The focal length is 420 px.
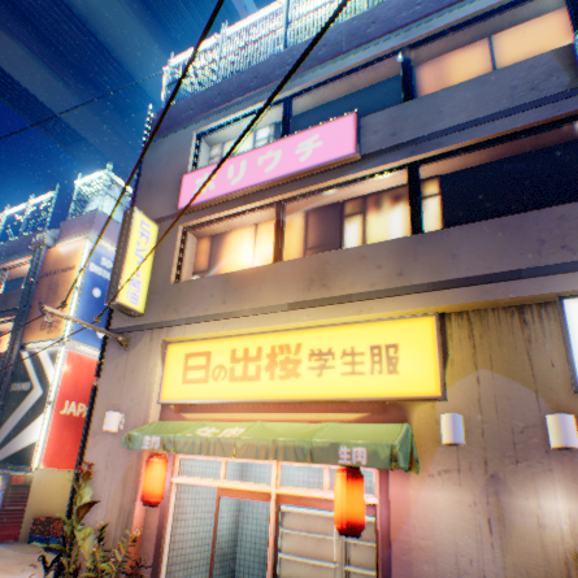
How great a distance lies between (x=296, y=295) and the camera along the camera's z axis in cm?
806

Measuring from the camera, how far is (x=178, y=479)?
25.7 ft

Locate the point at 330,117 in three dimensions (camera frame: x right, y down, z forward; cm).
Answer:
(91, -404, 1052)

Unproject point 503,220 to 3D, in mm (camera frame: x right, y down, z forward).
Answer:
(3281, -1025, 7016)

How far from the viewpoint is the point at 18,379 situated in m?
14.9

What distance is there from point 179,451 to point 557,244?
6.70 meters

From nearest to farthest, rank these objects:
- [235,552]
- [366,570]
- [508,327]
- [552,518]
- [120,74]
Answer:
1. [552,518]
2. [508,327]
3. [366,570]
4. [235,552]
5. [120,74]

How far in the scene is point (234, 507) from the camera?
32.7ft

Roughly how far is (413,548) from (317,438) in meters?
2.01

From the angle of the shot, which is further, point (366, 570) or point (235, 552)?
point (235, 552)

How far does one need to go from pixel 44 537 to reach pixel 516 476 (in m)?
13.5

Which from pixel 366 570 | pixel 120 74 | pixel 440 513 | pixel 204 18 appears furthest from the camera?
pixel 120 74

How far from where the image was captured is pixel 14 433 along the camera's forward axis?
543 inches

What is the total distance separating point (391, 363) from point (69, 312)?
13.1 m

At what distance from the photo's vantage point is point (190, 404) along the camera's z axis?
843 centimetres

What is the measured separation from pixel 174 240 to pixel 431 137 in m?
6.01

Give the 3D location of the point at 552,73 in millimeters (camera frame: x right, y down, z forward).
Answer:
(4260, -3484, 7723)

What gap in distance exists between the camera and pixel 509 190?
7.89m

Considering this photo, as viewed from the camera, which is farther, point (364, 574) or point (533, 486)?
point (364, 574)

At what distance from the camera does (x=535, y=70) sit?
7.88 m

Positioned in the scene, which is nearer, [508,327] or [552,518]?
[552,518]

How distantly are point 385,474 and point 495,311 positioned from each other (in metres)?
3.03

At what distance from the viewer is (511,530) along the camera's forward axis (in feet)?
18.1
